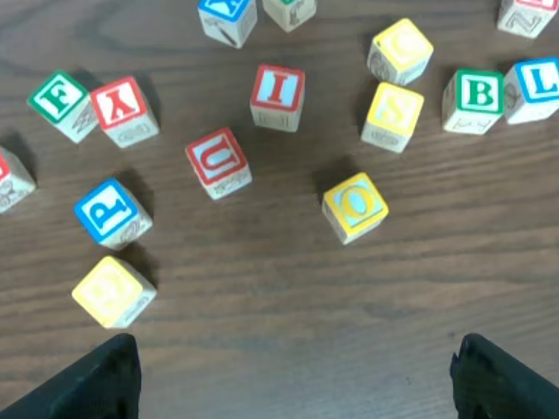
If something struck the yellow block located at (404, 44) on its left as seen in the photo, would the yellow block located at (404, 44) move toward the edge or the middle of the frame?
the edge
If you had to point to where the yellow cube located at (115, 292) isn't, would you point left or right of centre?
right
Nudging the yellow cube located at (115, 292) sideways with fingers on its left side in the camera's view: toward the gripper or away from the gripper?
toward the gripper
Suppose the robot wants the yellow block located at (404, 44) dead centre in its view. Should it rotate the camera left or right?
right
